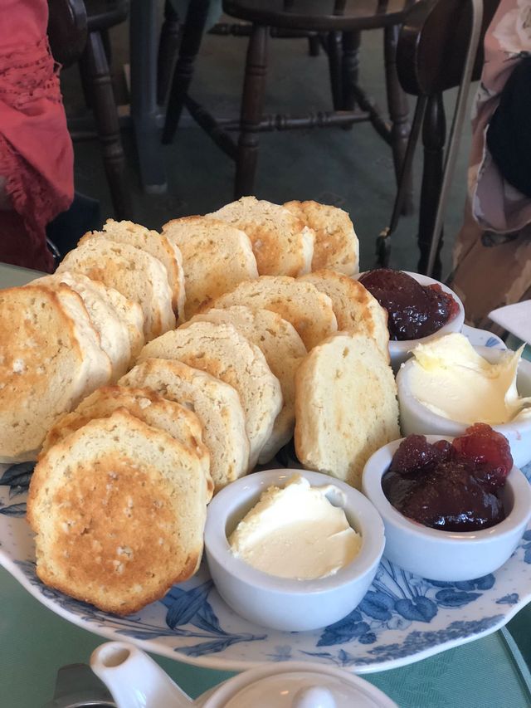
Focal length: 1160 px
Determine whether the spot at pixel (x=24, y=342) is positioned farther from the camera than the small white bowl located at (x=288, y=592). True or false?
true
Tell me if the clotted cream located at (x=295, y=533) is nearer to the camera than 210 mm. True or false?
false
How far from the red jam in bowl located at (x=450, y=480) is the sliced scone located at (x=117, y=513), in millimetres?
125 mm
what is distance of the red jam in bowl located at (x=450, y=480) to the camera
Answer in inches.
17.2 in
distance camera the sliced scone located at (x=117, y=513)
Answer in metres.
0.420 m
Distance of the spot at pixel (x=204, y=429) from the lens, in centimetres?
44.4 cm
